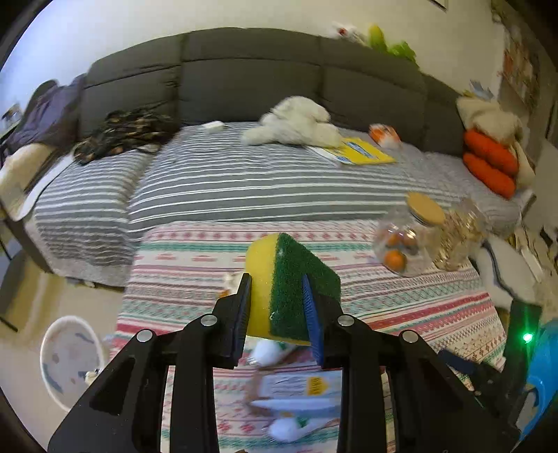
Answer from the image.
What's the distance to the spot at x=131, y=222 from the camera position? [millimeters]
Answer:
386
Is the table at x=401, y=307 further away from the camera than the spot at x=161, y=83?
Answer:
Nope.
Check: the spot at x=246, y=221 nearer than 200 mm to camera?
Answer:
Nope.
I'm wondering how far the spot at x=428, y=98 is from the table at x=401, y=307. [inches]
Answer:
42.1
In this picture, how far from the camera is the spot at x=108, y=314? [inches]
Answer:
20.0
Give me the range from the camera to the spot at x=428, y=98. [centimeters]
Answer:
75.1
